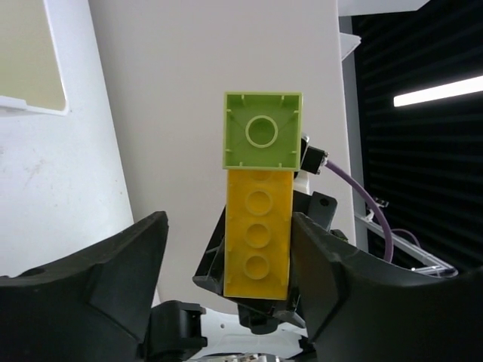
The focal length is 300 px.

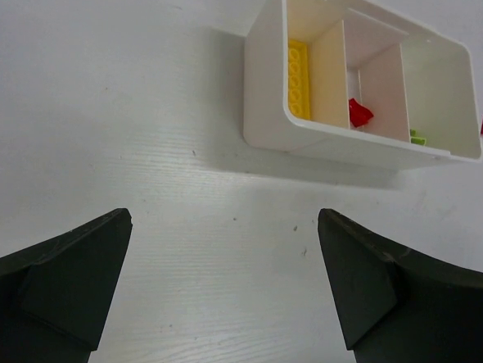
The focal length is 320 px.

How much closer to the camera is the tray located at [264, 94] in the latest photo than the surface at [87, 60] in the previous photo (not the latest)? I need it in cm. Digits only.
27.2
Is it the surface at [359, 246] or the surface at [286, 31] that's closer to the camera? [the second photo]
surface at [359, 246]
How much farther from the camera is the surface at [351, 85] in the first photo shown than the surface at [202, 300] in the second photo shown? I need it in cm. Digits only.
390.8
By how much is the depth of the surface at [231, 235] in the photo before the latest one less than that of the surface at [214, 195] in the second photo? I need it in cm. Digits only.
16.1
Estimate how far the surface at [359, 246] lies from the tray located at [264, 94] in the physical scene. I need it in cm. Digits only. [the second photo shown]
19.3
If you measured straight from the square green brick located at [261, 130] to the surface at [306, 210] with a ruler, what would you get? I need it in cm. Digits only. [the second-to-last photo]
12.3
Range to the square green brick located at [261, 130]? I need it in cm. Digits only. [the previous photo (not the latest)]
12.5
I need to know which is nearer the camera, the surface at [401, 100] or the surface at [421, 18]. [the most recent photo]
surface at [401, 100]
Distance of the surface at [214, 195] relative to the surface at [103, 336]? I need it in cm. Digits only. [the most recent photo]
14.5
